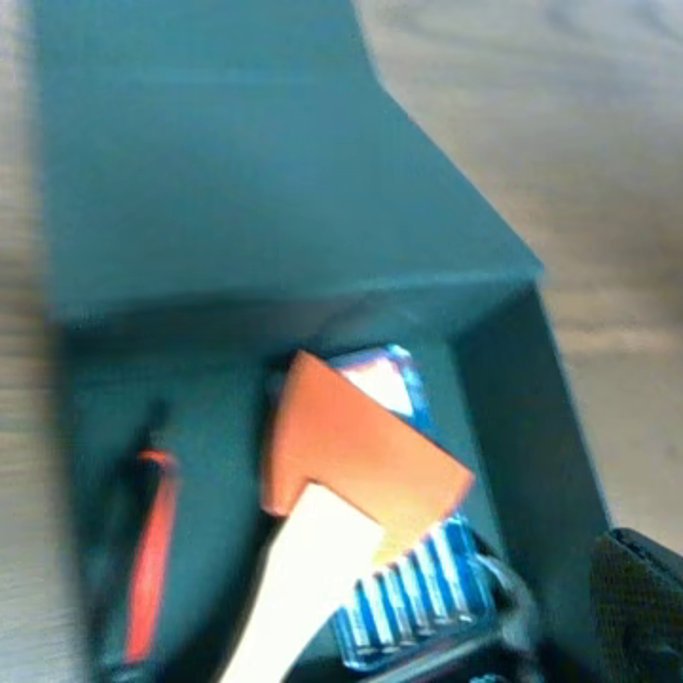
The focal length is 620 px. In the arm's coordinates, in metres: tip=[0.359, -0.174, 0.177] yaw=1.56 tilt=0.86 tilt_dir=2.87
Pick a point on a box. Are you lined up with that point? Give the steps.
Box: at (272, 226)
Where the gripper would land, going straight down: (164, 571)
Offset right in the image: about 0.026 m
Offset up in the image: about 0.130 m
Image right, in the arm's axes = (cos(yaw), sin(yaw)) = (cos(1.56), sin(1.56)) = (0.011, 1.000)
Image up, in the arm's axes = (-sin(yaw), cos(yaw)) = (-1.000, 0.011)
Move = offset right * image right + offset up * image up = 0.026 * (0.011, 1.000) + 0.130 * (-1.000, 0.011) = (-0.130, 0.027) m
New position = tip + move = (0.359, -0.174) + (-0.130, 0.027) = (0.229, -0.147) m
Length of the move = sqrt((-0.130)^2 + 0.027^2) = 0.133 m
Lined up (within 0.02 m)? 0.133 >= 0.02, so no
